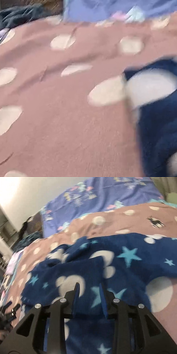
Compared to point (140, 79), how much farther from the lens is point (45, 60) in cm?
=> 26.2
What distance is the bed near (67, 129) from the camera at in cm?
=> 25.0
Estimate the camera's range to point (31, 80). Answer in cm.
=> 43.5
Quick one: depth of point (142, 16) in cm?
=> 83.9
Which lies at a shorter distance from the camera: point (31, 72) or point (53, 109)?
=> point (53, 109)
